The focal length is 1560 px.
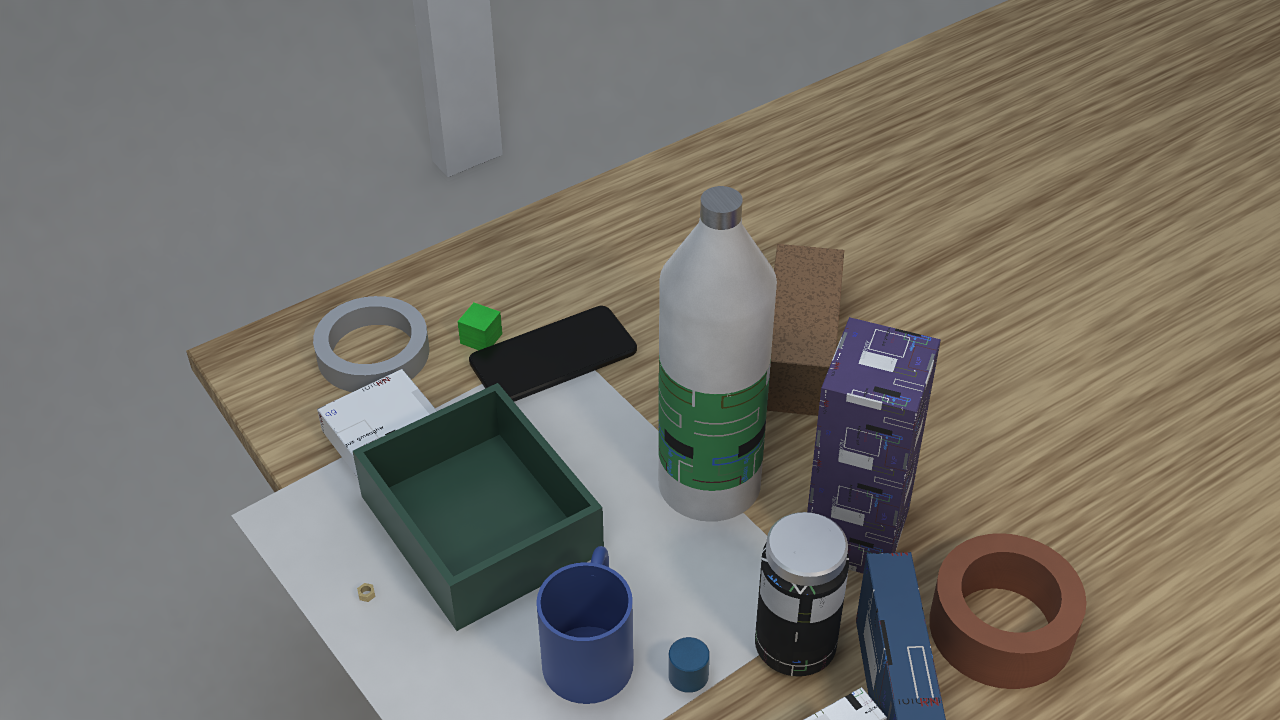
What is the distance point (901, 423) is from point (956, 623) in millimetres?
165

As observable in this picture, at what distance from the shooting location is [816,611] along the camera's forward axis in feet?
3.72

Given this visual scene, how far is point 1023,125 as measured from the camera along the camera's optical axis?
1689 millimetres

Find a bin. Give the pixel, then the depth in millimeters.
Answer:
(478, 504), 1315 millimeters

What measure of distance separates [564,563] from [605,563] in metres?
0.05

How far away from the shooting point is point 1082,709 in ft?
3.87

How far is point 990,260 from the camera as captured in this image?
1.54m

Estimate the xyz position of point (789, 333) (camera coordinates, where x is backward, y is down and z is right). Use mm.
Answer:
(-1373, -23, 132)

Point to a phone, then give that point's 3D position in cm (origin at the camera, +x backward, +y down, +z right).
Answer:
(554,353), at (-143.4, -0.6, -7.9)

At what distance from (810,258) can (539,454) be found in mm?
329

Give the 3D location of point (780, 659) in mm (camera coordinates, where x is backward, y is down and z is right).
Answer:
(-1181, 227, 106)

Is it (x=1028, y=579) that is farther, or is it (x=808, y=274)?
(x=808, y=274)

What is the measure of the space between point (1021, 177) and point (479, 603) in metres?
0.76

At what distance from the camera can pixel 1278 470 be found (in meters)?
1.34

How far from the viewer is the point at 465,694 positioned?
1188 millimetres

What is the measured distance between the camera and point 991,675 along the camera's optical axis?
3.882 feet

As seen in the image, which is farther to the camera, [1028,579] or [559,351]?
[559,351]

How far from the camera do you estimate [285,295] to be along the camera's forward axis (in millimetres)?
2460

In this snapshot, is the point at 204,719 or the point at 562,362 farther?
the point at 204,719
